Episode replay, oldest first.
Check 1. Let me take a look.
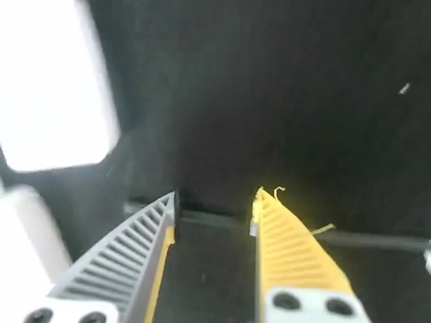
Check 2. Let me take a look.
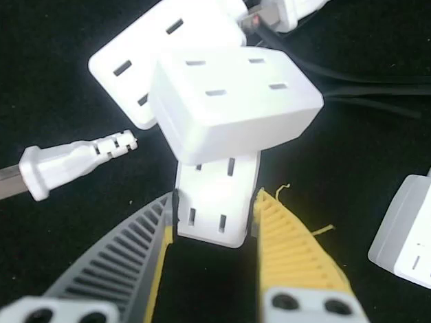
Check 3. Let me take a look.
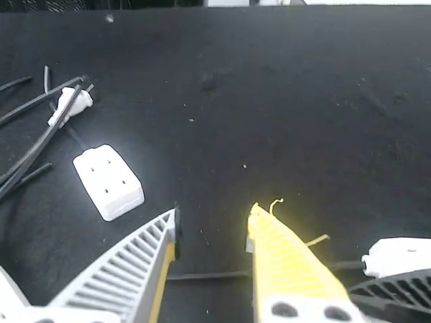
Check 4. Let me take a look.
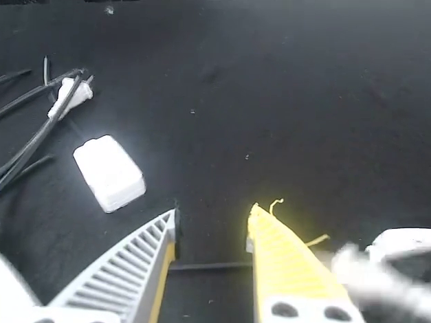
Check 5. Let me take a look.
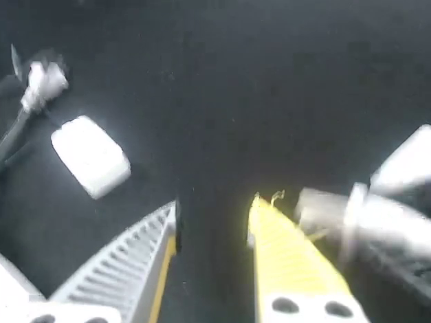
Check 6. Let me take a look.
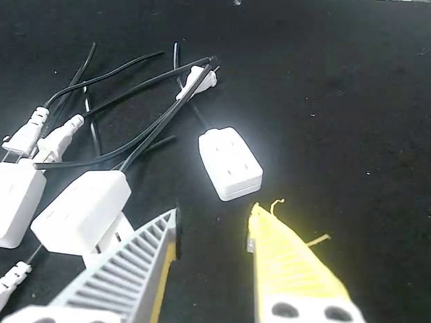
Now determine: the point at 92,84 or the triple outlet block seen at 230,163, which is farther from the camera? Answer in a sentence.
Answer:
The point at 92,84 is the farther one.
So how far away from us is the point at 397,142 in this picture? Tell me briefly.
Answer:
25.1 centimeters from the camera.
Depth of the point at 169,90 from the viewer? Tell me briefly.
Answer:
Around 27.8 centimeters.
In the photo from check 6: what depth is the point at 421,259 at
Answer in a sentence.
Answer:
That's 19.5 centimeters.
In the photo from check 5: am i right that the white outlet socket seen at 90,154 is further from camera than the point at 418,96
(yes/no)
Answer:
No.
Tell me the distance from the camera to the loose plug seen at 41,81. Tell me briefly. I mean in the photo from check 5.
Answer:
24.5 centimeters or so.
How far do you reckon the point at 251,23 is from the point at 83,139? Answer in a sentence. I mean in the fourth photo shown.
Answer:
It comes to 24.2 centimeters.
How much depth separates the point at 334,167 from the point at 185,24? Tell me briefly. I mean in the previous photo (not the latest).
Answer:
By about 9.8 centimeters.
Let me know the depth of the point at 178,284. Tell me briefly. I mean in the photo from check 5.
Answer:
Estimated at 17.4 centimeters.
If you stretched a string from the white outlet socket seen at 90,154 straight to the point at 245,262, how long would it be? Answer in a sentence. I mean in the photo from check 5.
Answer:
It comes to 11.6 centimeters.
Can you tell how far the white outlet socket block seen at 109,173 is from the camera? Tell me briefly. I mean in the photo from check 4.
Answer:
About 19.9 centimeters.
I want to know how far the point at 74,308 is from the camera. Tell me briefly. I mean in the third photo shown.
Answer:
7.3 centimeters or so.
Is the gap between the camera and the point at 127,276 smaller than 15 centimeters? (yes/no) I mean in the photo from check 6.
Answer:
Yes.
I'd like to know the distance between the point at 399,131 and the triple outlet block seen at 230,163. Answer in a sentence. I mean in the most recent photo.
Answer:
That's roughly 15.1 centimeters.
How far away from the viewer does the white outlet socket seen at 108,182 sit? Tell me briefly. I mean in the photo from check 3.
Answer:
20.1 centimeters or so.
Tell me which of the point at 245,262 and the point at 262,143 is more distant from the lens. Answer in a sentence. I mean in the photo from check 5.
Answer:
That would be the point at 262,143.
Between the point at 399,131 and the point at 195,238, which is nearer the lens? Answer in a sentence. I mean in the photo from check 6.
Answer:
The nearer one is the point at 195,238.
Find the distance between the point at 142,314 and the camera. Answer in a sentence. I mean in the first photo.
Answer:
The point at 142,314 sits about 8.3 centimeters away.
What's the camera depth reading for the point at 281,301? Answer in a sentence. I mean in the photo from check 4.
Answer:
I'd estimate 7.7 centimeters.
